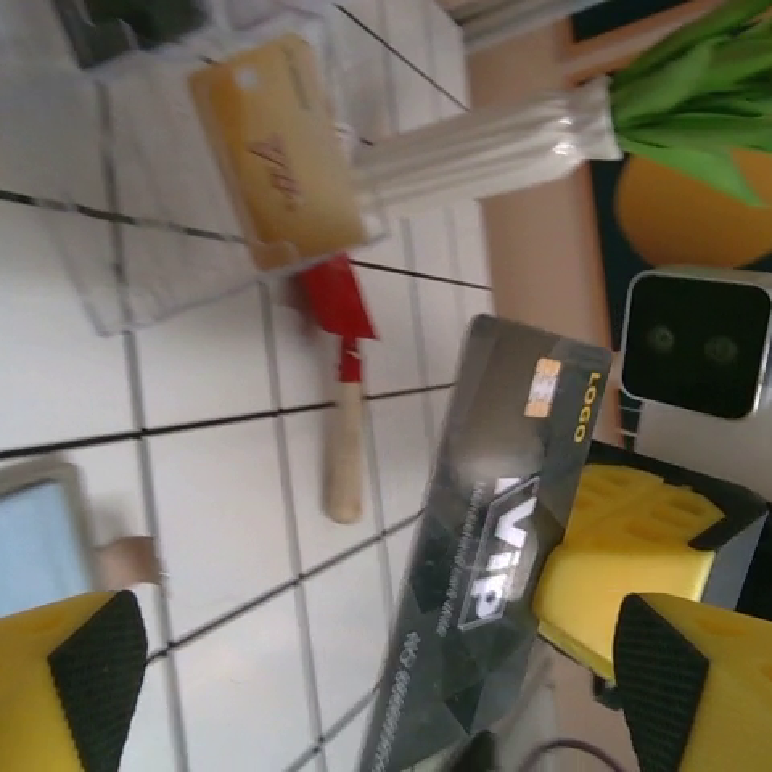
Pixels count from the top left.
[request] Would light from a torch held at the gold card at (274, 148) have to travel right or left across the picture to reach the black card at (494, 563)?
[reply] right
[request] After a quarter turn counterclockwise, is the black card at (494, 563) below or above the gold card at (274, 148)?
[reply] above
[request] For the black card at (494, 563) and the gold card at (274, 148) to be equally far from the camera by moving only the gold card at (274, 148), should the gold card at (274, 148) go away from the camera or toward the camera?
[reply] toward the camera
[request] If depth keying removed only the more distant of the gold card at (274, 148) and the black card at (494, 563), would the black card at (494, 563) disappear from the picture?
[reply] no
